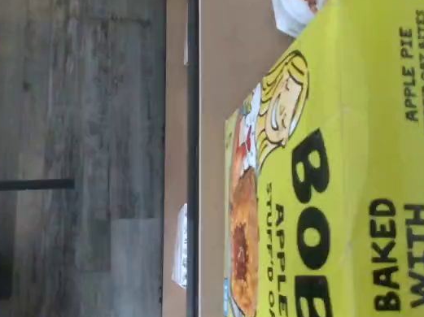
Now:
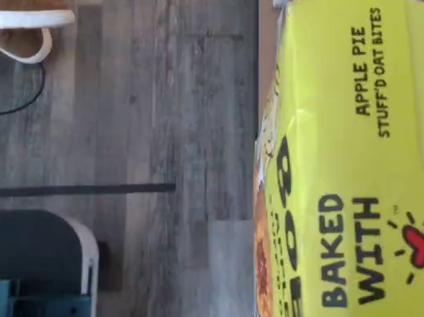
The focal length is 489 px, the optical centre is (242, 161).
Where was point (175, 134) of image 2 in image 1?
[74, 126]
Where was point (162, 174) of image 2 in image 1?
[59, 169]
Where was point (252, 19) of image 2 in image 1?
[162, 4]
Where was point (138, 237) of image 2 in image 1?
[30, 239]
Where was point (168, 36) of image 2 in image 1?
[68, 19]
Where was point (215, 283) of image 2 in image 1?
[117, 286]
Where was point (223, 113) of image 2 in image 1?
[129, 103]
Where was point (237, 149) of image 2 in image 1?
[144, 143]
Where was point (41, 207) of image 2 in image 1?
out of view
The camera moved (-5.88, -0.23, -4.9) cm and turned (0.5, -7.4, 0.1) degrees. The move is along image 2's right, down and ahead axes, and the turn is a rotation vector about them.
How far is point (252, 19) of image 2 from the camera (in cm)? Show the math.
In image 1: (162, 4)
Lens distortion: small
With the camera's turn undone = (162, 4) rotated by (-0.5, 7.4, -0.1) degrees = (226, 11)
Parallax in x = 226 - 252 = -26 px
Pixels from centre = 226 - 242 = -16 px
Depth = (focal length * move right - pixels from centre * move ahead) / parallax = (489 * (-5.88) - (-16) * (-4.9)) / (-26) = (-2875.32 - 78.4) / (-26) = -2953.72 / (-26) = 113.6 cm
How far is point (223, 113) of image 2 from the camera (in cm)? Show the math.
In image 1: (129, 103)
Lens distortion: small
With the camera's turn undone = (129, 103) rotated by (-0.5, 7.4, -0.1) degrees = (194, 109)
Parallax in x = 194 - 223 = -29 px
Pixels from centre = 194 - 242 = -48 px
Depth = (focal length * move right - pixels from centre * move ahead) / parallax = (489 * (-5.88) - (-48) * (-4.9)) / (-29) = (-2875.32 - 235.2) / (-29) = -3110.52 / (-29) = 107.3 cm
